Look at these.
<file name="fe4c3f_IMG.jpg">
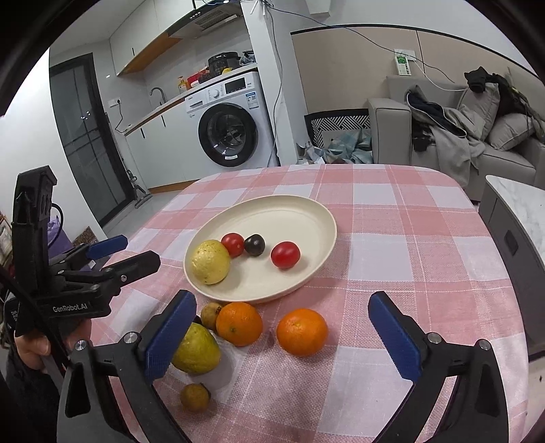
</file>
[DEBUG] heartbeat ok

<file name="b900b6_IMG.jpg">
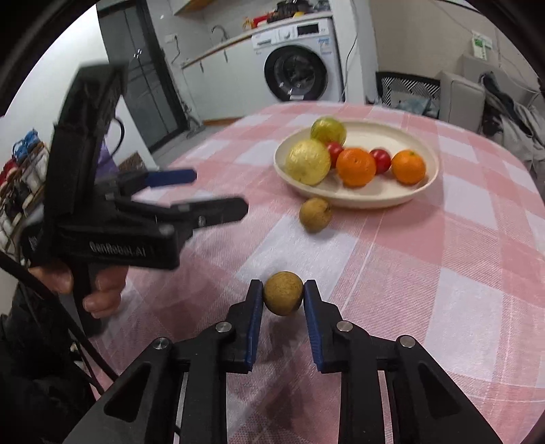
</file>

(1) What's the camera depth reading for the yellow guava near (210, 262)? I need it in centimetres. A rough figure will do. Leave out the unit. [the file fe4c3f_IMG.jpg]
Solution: 21
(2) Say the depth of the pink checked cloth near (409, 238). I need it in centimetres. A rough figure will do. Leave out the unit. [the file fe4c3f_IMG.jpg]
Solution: 23
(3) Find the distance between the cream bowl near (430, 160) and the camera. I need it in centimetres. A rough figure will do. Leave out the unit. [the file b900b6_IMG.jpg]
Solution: 19
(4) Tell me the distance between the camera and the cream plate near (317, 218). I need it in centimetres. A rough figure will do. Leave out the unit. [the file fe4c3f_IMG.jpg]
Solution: 28
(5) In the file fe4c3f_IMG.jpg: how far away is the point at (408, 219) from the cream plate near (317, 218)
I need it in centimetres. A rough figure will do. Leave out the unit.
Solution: 13
